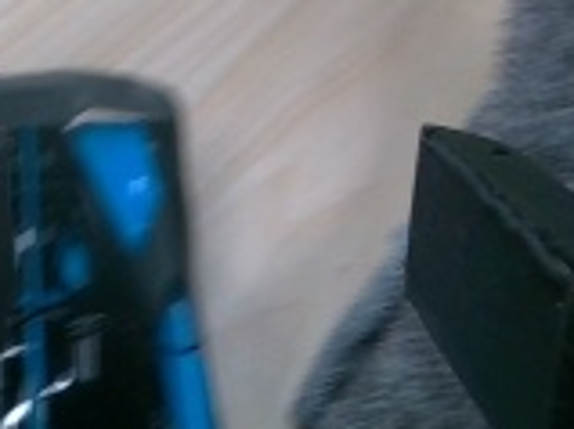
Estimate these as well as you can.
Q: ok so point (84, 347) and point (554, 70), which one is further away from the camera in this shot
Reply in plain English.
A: Point (554, 70) lies farther out.
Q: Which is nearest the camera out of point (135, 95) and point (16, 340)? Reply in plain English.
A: point (16, 340)
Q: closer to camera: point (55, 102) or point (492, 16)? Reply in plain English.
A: Should be point (55, 102).
